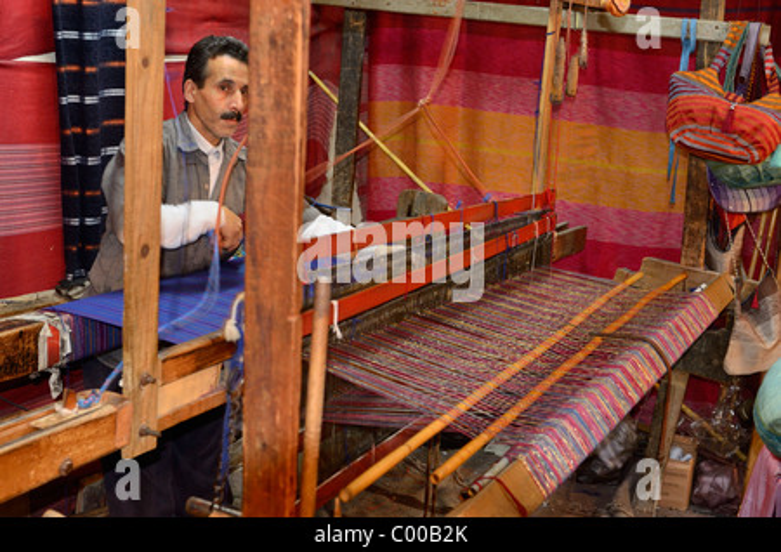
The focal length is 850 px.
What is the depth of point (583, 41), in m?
3.61
